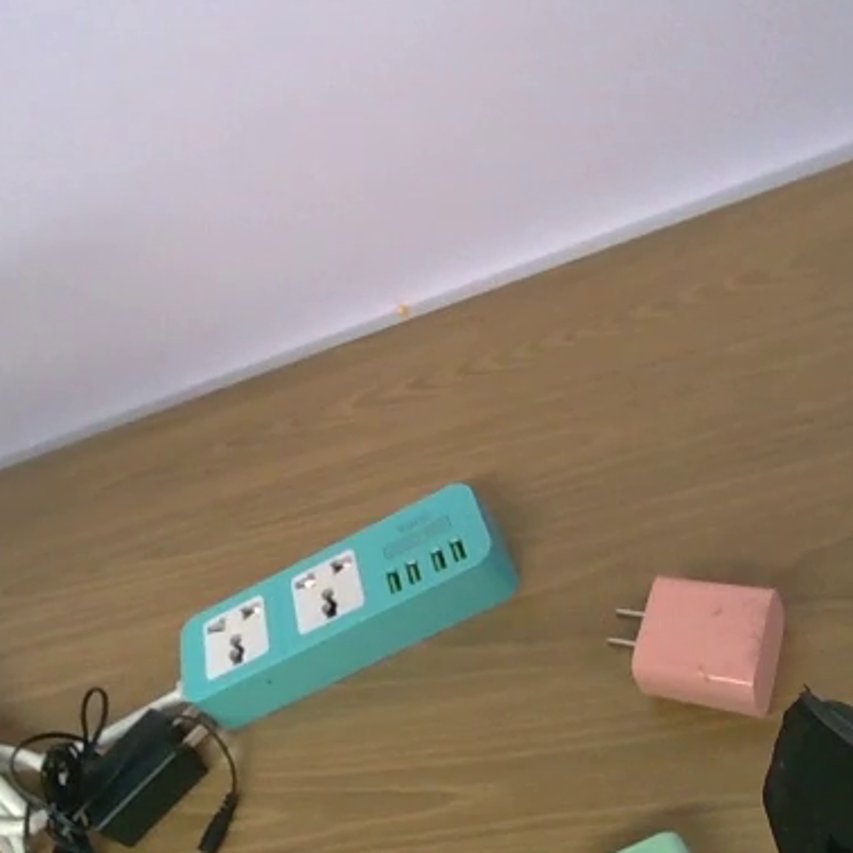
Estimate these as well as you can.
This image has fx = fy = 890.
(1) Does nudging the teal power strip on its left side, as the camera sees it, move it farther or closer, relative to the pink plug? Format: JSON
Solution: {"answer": "closer"}
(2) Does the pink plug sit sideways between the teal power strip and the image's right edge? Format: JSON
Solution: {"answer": "yes"}
